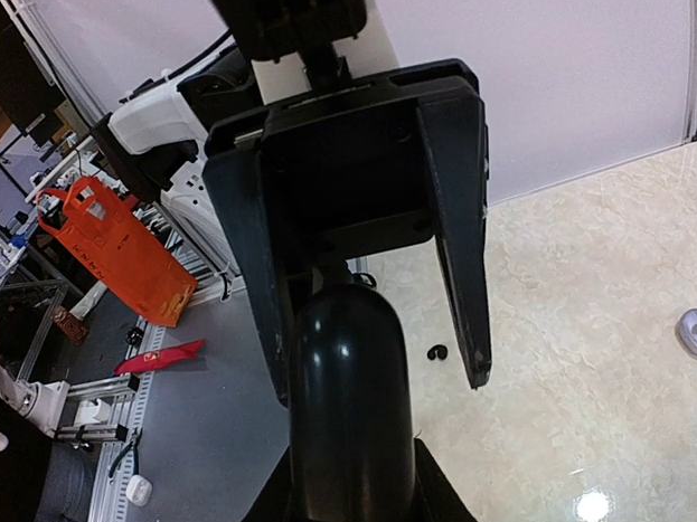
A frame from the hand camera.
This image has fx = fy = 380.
Operator: How far is pixel x=74, y=264 from me, looking through this camera? Answer in mm. Answer in JSON.
Robot: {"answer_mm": 3075}
Operator: Need the closer of pixel x=26, y=215 and pixel x=501, y=121 to the camera. Answer in JSON.
Robot: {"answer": "pixel x=501, y=121"}
Operator: Please compare pixel x=360, y=302 and pixel x=495, y=153 and say which is nearer to the camera. Answer in JSON.
Robot: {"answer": "pixel x=360, y=302"}
Operator: depth from camera for pixel x=116, y=402
Answer in mm. Answer in JSON.
Robot: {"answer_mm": 663}
Operator: Tell me the distance from the camera to pixel x=444, y=316. Answer in mm. Answer in JSON.
Robot: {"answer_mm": 515}
